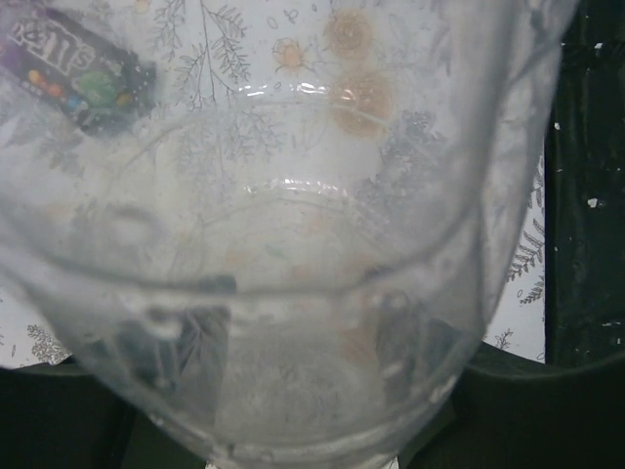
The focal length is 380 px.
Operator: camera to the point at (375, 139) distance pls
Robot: 0.237 m or so.
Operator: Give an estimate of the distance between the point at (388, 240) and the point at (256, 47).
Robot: Around 0.146 m.
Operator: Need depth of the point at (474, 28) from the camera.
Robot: Approximately 0.228 m.
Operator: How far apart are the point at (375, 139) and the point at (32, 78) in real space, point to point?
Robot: About 0.215 m, straight-line.
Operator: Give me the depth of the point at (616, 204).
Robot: 0.233 m or so.
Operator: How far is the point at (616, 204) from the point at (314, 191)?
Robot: Best guess: 0.186 m.
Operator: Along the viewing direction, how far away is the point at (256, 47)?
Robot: Estimated at 0.237 m.
